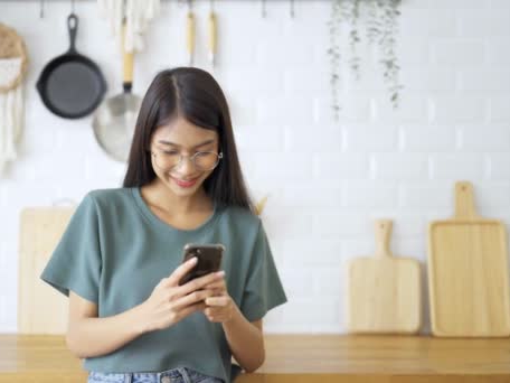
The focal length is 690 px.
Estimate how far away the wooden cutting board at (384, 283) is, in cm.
190.9
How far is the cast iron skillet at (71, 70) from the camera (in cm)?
192.5
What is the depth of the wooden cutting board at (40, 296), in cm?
190.0
